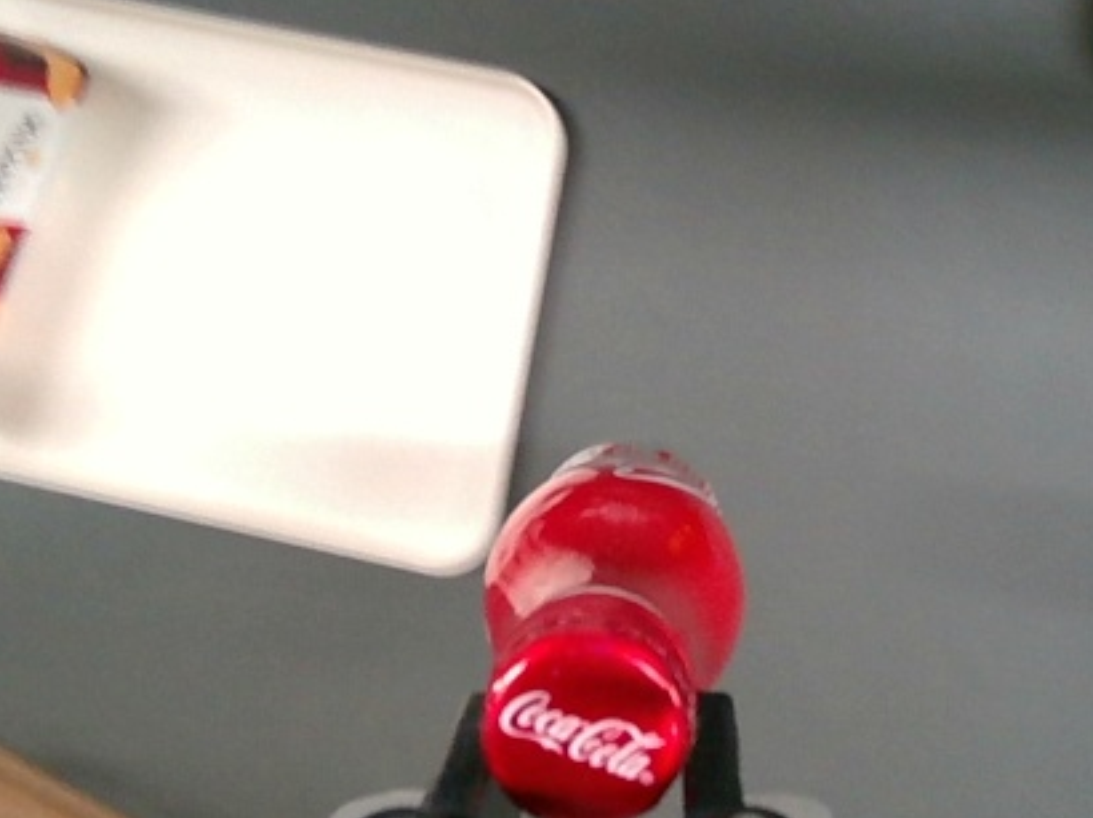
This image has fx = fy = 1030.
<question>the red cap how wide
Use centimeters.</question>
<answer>2.5 cm</answer>
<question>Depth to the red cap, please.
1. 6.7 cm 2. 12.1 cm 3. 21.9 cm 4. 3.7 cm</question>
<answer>2.</answer>
